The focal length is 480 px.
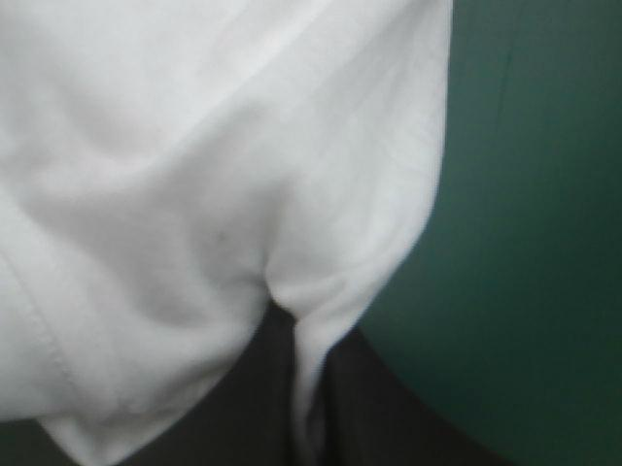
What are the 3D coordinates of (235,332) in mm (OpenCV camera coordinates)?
(-18, 30, 118)

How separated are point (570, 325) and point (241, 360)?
0.090m

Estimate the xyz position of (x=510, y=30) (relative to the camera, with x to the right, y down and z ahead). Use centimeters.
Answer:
(5.2, -4.6, 12.5)

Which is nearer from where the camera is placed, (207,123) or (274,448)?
(274,448)

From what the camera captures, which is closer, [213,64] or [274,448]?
[274,448]

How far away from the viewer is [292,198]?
11.3 cm

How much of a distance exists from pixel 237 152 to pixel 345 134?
26mm

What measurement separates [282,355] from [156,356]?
0.042 m

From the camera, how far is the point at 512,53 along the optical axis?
0.125 m

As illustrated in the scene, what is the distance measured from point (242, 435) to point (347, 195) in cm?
6.3

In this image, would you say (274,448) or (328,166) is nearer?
(274,448)

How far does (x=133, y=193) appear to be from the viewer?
111mm

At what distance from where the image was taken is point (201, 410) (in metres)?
0.072

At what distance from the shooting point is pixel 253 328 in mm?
118

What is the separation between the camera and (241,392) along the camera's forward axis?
0.077 metres

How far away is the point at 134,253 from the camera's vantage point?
0.114 meters

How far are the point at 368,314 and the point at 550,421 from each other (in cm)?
5.6

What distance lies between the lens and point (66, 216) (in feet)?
0.370

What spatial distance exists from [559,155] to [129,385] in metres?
0.122

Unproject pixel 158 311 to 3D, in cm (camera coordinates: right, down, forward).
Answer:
(-3.6, 2.5, 11.7)

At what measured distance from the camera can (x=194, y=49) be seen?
4.51 inches
